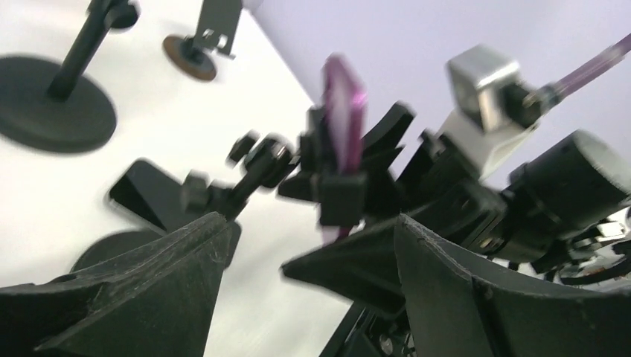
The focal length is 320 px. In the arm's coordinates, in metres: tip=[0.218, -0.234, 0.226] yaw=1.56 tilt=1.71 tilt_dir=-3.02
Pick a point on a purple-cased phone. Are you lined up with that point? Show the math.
Purple-cased phone: at (344, 93)
Going straight down, the gripper lands at: (122, 354)
Gap right in the picture ≈ -0.015 m, after correcting for the viewing angle (in raw pixels, the point is right of the landing spot)
Gap up in the picture ≈ 0.051 m
Picture right, in the arm's axes = (cos(yaw), sin(yaw)) = (cos(1.56), sin(1.56)) = (0.011, 1.000)
Picture up, in the arm's axes = (-sin(yaw), cos(yaw)) = (-1.000, 0.011)
Move = gap right × picture right + gap up × picture up = -0.015 × (0.011, 1.000) + 0.051 × (-1.000, 0.011) = (-0.051, -0.014) m
New position = tip + move = (0.218, -0.234) + (-0.051, -0.014) = (0.167, -0.248) m
Length of the move = √((-0.051)² + (-0.014)²) = 0.053 m
Lined up (within 0.02 m)? 0.053 ≥ 0.02, so no
